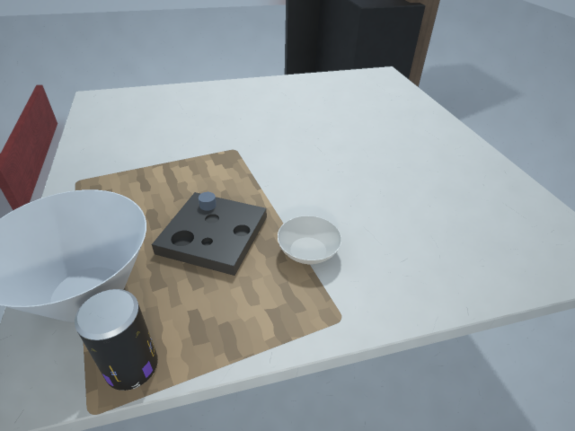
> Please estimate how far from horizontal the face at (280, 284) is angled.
Approx. 0 degrees
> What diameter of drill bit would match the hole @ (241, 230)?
Approx. 1.2 in
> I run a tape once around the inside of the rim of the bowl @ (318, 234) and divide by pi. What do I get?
Approx. 4.1 in
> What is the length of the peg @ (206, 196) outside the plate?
Approx. 0.8 in
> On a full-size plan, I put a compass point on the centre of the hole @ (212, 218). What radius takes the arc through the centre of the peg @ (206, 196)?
Approx. 1.5 in
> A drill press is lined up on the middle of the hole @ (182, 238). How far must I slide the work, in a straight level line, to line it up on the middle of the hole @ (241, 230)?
Approx. 3.9 in
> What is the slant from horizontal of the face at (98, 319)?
Approx. 0 degrees
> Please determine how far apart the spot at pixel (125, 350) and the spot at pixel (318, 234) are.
Approx. 14.4 in
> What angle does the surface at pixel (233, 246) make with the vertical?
Approx. 90 degrees
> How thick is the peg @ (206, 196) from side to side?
Approx. 1.2 in
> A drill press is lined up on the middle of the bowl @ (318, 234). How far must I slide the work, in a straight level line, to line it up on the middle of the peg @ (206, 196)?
Approx. 8.1 in
